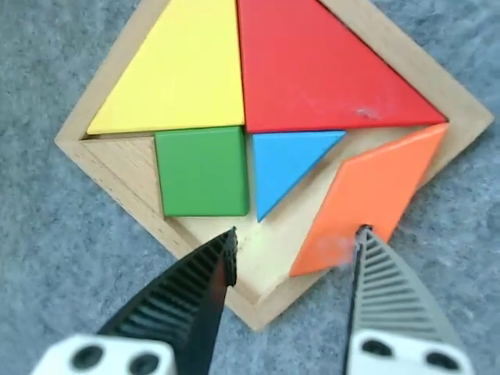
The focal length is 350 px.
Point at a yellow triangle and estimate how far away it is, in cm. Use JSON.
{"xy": [183, 78], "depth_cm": 13.3}
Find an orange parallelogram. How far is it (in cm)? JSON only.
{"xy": [371, 199], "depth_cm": 12.3}
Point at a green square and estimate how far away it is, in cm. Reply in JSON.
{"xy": [204, 173], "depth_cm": 13.9}
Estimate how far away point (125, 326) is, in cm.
8.2
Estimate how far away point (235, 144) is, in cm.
13.4
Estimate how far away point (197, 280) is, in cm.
10.0
